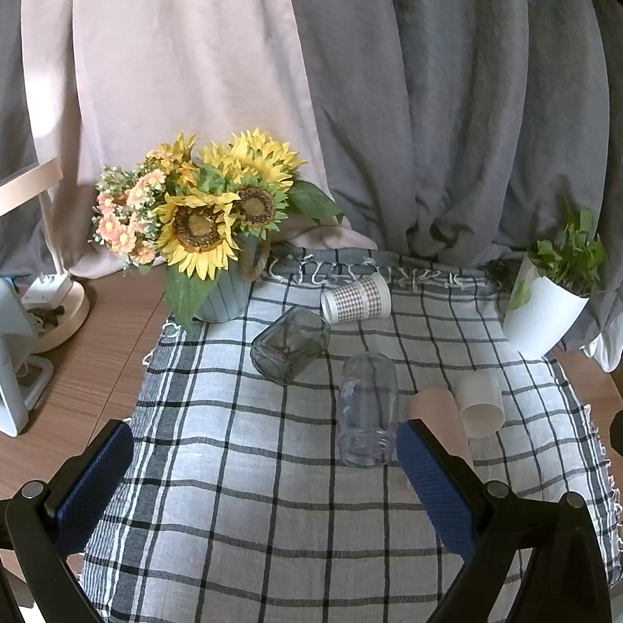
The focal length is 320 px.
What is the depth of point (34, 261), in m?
0.611
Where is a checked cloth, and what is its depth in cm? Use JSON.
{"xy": [234, 538], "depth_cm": 27.1}
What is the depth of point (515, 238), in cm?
48.8
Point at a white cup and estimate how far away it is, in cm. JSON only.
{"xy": [478, 396], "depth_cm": 31.3}
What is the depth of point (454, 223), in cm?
46.4
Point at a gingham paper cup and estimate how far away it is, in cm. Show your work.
Location: (362, 299)
Opposite edges: (351, 282), (360, 319)
Span in pixels = sqrt((360 - 351)^2 + (319 - 282)^2) = 38 px
Real span: about 5.7 cm
Depth = focal length * real span / span in pixels = 320 * 5.7 / 38 = 48.0 cm
